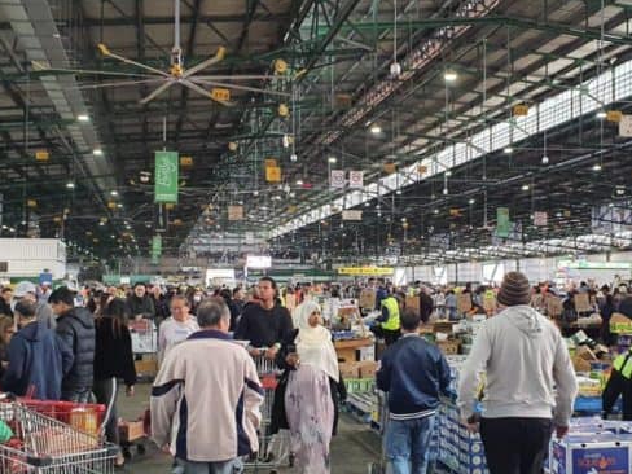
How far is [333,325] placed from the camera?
18.1 metres

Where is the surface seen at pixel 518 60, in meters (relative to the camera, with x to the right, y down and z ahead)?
(5.11, -4.48, 21.42)

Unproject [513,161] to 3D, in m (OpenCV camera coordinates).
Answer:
(7.05, -2.71, 30.36)

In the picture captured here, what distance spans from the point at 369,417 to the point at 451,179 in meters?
19.0

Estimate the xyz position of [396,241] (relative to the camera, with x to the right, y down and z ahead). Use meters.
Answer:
(6.17, 0.34, 65.50)

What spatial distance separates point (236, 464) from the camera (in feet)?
16.1

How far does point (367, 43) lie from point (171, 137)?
12.1 meters

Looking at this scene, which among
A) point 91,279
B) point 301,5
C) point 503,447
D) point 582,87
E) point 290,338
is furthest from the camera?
point 91,279

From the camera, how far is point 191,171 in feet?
119

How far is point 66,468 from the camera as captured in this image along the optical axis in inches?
191

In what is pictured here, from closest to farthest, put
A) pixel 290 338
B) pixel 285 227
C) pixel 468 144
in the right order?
pixel 290 338, pixel 468 144, pixel 285 227

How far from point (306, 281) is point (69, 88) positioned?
27.5 metres

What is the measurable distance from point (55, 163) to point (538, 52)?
2034cm

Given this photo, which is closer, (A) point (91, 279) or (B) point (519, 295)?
(B) point (519, 295)

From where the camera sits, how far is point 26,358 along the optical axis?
747cm

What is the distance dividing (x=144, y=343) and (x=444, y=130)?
14.6 meters

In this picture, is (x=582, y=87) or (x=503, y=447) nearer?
(x=503, y=447)

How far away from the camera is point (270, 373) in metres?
8.53

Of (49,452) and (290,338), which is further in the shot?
(290,338)

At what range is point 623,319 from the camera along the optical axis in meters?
16.0

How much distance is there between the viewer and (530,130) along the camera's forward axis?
27.3 m

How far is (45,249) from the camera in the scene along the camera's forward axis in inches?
1152

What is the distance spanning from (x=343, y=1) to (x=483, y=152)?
46.6 feet
